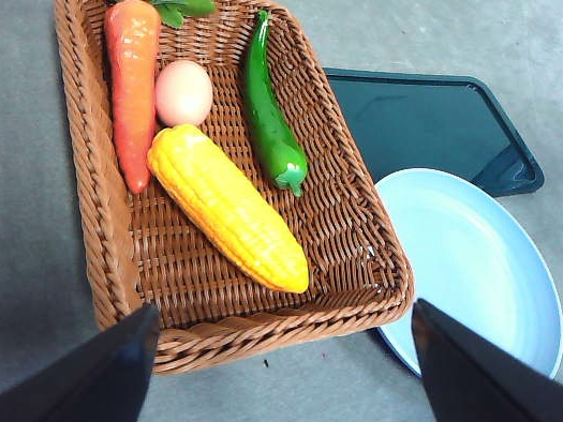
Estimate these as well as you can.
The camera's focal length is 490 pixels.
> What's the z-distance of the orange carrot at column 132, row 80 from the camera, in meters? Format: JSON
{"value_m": 0.337}
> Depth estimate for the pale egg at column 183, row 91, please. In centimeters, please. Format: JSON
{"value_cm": 35.3}
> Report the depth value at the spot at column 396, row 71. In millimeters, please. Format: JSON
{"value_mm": 561}
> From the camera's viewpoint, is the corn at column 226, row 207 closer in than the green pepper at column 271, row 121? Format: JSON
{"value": true}
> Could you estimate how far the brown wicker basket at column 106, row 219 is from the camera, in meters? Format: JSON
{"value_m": 0.262}
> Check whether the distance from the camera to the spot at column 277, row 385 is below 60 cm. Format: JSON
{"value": true}
